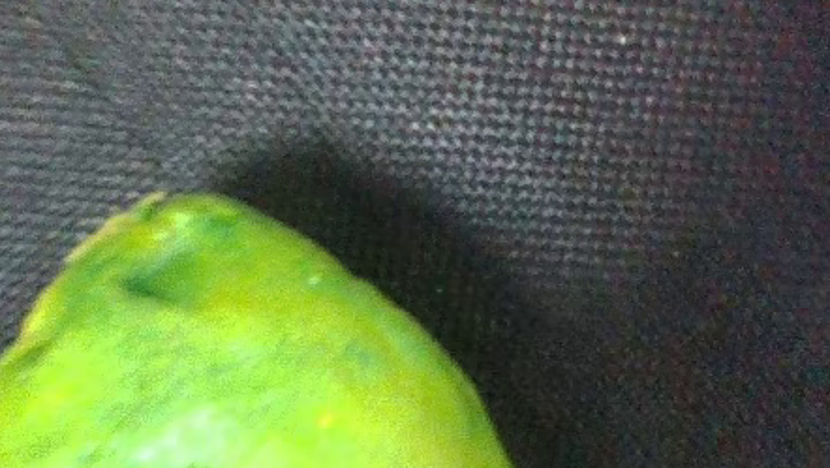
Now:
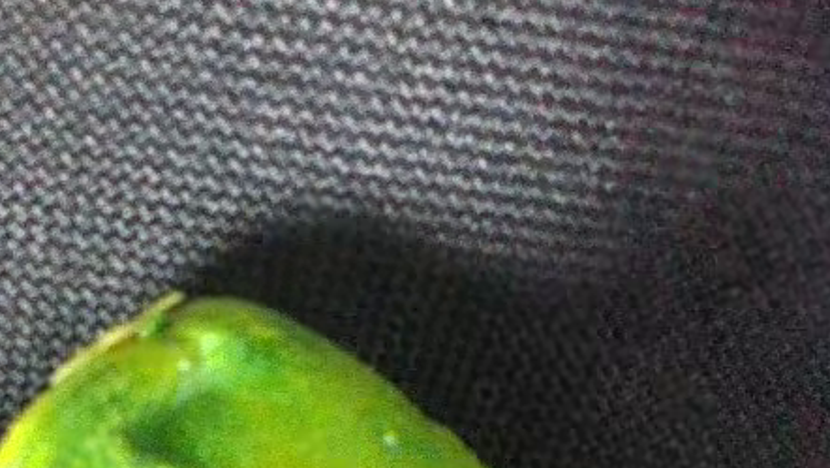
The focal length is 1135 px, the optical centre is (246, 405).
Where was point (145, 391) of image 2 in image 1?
moved
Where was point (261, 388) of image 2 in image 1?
moved
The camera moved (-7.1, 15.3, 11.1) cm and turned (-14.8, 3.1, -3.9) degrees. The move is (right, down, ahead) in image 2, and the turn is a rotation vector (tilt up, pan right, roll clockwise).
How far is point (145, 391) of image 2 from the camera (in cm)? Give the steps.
Same point in image 1: it moved, so can't triangulate
Depth: about 8.4 cm
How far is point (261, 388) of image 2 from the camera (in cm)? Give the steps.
Same point in image 1: it moved, so can't triangulate
Depth: about 8.5 cm
